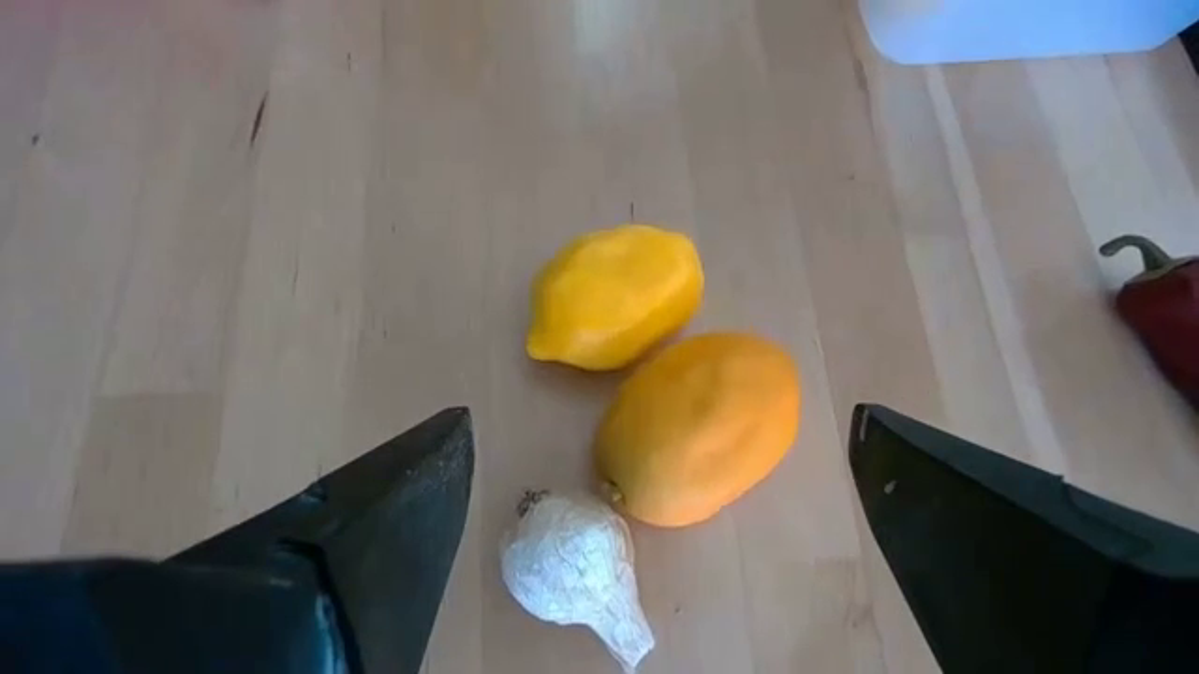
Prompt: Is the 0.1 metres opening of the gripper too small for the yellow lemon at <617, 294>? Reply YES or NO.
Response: NO.

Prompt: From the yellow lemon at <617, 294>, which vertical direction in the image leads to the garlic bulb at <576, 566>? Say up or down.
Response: Down.

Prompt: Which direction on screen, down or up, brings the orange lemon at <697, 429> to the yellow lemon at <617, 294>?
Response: Up.

